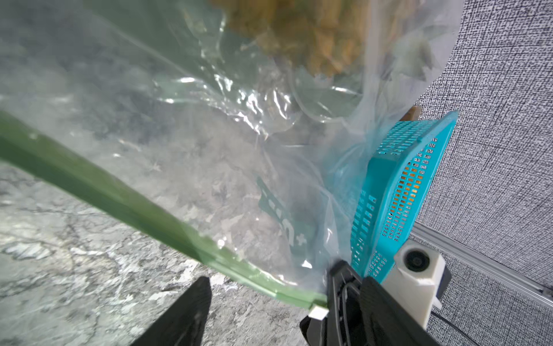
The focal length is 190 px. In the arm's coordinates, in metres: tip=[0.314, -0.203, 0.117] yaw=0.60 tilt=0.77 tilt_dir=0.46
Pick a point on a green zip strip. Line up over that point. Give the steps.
Green zip strip: pixel (64, 161)
Where the gripper would land: (194, 190)
Error right in the picture ≈ -0.057 m
Error up in the picture ≈ 0.046 m
Picture right, in the arm's axes = (cos(yaw), sin(yaw)) = (cos(0.60), sin(0.60)) = (0.825, 0.565)
Picture up, in the arm's axes = (-sin(yaw), cos(yaw)) = (-0.565, 0.825)
Move = error right × picture right + error up × picture up = -0.057 × (0.825, 0.565) + 0.046 × (-0.565, 0.825) = (-0.073, 0.006) m
Goal = tip + move = (0.314, -0.203) + (-0.073, 0.006) = (0.241, -0.197) m
Distance to move = √((-0.073)² + 0.006²) = 0.073 m
Lined up before the move (within 0.02 m)? 0.073 ≥ 0.02, so no
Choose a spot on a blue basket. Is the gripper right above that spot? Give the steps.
Blue basket: pixel (406, 160)
Where the gripper would land: (194, 190)
Error right in the picture ≈ 0.166 m
Error up in the picture ≈ 0.005 m
Picture right, in the arm's axes = (cos(yaw), sin(yaw)) = (cos(0.60), sin(0.60)) = (0.825, 0.565)
Picture up, in the arm's axes = (-sin(yaw), cos(yaw)) = (-0.565, 0.825)
Move = error right × picture right + error up × picture up = 0.166 × (0.825, 0.565) + 0.005 × (-0.565, 0.825) = (0.134, 0.098) m
Goal = tip + move = (0.314, -0.203) + (0.134, 0.098) = (0.448, -0.105) m
Distance to move = √(0.134² + 0.098²) = 0.166 m
Lined up (within 0.02 m)? 0.166 ≥ 0.02, so no
